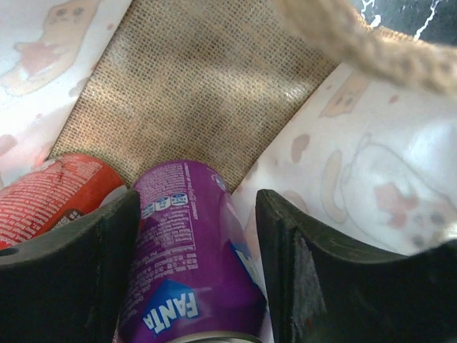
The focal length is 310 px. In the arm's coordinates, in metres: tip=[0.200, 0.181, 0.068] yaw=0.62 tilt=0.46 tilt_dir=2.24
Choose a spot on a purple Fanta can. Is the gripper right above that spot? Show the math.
Purple Fanta can: pixel (194, 291)
Spot straight below the gripper: (198, 195)
Error right in the image ≈ 0.000 m
Error up in the image ≈ -0.009 m
Image right, in the arm's axes = (cos(yaw), sin(yaw)) = (cos(0.62), sin(0.62)) = (0.814, 0.581)
Image up, in the arm's axes = (-sin(yaw), cos(yaw)) = (-0.581, 0.814)
Move = error right · image right + error up · image up = 0.000 · (0.814, 0.581) + (-0.009) · (-0.581, 0.814) = (0.005, -0.007) m
Goal = tip + move = (0.200, 0.181) + (0.005, -0.007) = (0.205, 0.174) m
Distance to move = √(0.005² + (-0.007)²) = 0.009 m
Lined up (within 0.02 m)? 0.009 < 0.02, so yes
